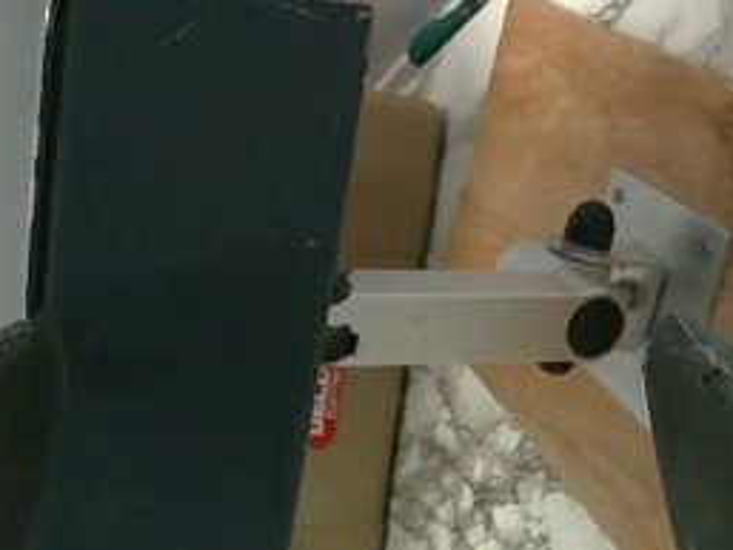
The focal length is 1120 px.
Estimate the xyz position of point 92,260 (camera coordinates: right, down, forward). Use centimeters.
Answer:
(-3.6, -0.2, 14.9)

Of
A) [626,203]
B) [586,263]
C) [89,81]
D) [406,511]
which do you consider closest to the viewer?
[89,81]

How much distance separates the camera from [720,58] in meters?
0.51

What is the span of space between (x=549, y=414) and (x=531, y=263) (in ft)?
0.43

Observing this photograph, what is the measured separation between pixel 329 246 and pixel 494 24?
598mm

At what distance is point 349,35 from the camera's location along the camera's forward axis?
5.94 inches

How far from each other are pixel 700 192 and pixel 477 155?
0.23 meters

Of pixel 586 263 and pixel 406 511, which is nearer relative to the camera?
pixel 586 263

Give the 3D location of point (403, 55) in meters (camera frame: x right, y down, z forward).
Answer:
(0.030, -0.175, 0.881)

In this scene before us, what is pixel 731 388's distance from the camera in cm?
11.1

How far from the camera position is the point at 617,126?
1.848 feet

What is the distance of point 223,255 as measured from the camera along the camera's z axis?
15.6 cm

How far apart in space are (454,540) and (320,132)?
0.60 metres

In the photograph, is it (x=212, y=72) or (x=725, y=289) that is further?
(x=725, y=289)

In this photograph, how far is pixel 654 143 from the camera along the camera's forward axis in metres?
0.53

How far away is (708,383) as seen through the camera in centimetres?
11.7

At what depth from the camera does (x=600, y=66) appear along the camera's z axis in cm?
58.3

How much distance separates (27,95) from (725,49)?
0.42 m

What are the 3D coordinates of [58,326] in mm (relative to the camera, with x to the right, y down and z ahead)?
(-41, 7, 151)

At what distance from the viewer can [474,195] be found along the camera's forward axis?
2.320ft

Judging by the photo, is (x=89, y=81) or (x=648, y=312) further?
(x=648, y=312)

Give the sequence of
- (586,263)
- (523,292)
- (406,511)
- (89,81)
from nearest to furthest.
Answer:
(89,81) < (523,292) < (586,263) < (406,511)

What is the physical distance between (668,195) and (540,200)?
0.12 m
